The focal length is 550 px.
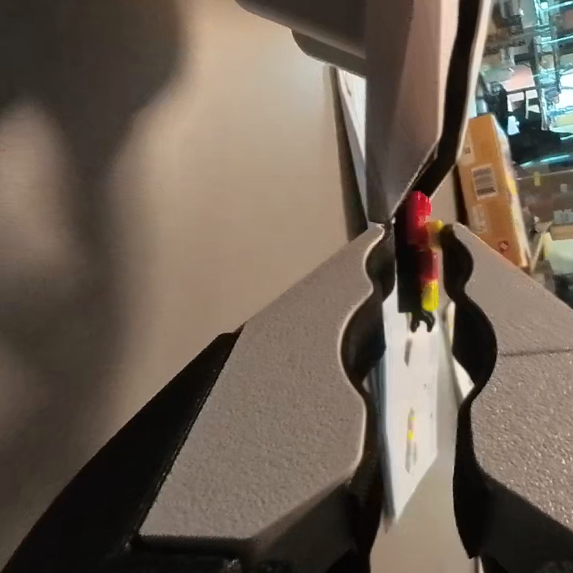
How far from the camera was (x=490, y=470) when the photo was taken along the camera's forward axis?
0.222 ft

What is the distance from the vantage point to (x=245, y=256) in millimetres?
203

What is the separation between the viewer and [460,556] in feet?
1.375

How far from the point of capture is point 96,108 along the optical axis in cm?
15.4

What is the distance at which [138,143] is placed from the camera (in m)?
0.166

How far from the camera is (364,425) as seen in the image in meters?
0.078

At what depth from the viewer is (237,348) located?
0.098 m

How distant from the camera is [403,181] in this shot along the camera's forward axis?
132 millimetres
